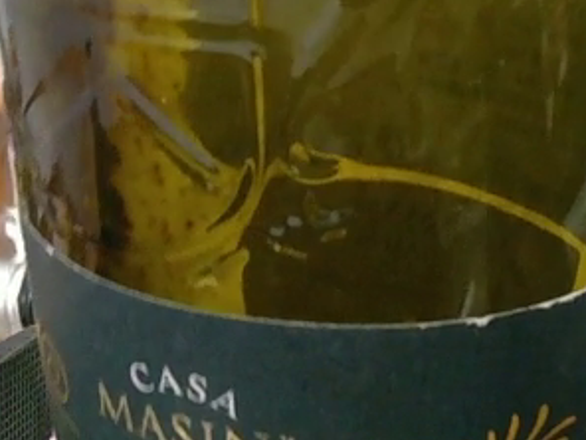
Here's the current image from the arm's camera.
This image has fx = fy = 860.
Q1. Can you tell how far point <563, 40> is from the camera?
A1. 0.072 metres

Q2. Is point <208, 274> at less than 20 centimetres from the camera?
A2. yes

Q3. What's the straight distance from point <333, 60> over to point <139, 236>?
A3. 0.025 metres

